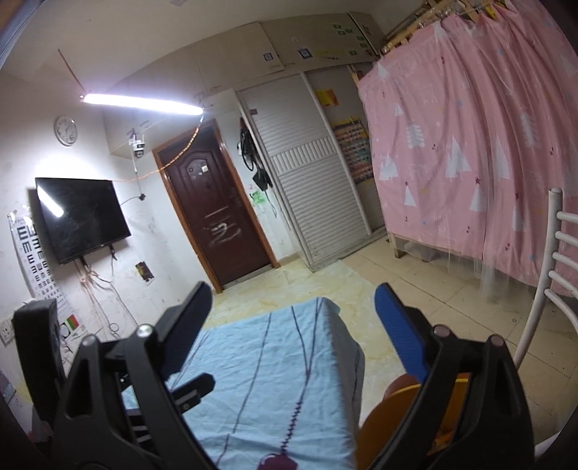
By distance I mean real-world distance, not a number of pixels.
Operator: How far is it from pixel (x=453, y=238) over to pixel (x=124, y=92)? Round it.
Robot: Around 321 centimeters
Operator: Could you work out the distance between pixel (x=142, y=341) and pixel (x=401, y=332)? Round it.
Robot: Around 10 centimeters
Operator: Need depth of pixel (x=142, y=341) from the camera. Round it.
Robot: Around 6 centimeters
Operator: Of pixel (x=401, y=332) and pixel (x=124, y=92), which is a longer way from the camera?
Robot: Pixel (x=124, y=92)
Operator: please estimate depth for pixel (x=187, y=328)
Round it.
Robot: Around 8 centimeters
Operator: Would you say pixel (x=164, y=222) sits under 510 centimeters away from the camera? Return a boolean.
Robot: True
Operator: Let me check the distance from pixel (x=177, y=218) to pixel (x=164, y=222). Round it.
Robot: Around 20 centimeters
